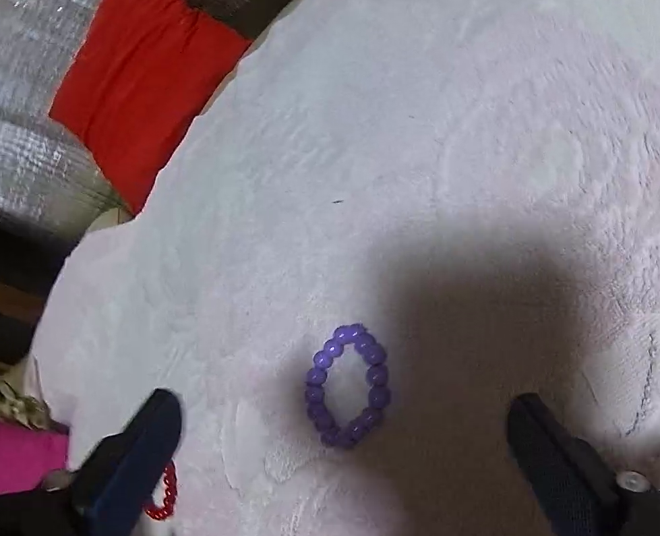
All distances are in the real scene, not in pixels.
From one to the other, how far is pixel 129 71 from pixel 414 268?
746mm

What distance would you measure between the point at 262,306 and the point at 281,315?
2.2 centimetres

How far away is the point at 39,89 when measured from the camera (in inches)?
28.69

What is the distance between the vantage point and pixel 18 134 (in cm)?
78.4

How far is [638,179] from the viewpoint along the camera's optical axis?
0.119m

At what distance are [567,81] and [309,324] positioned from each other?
0.178m

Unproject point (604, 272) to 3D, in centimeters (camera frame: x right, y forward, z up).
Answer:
(9.5, 12.1, -0.1)

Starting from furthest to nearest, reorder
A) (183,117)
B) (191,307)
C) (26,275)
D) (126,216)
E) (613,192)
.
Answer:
(26,275), (126,216), (183,117), (191,307), (613,192)

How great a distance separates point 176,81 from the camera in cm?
65.3

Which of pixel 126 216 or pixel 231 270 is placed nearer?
pixel 231 270

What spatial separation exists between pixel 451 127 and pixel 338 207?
0.258 ft

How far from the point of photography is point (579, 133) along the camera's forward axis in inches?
5.57

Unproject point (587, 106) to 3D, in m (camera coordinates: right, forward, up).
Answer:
(0.108, 0.141, 0.069)

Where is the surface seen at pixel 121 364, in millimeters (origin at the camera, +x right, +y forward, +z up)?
(-247, 438, -113)

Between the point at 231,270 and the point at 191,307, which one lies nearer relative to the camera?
the point at 231,270

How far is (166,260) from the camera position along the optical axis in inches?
16.29

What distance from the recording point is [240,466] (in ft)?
0.729

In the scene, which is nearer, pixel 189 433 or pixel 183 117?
pixel 189 433

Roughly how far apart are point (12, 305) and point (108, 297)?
0.634 m

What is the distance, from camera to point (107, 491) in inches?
2.63

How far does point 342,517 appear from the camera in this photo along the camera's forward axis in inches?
6.40

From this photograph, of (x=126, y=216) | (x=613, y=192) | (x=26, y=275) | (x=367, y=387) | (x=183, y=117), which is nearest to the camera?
(x=613, y=192)

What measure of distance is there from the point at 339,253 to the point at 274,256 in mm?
59
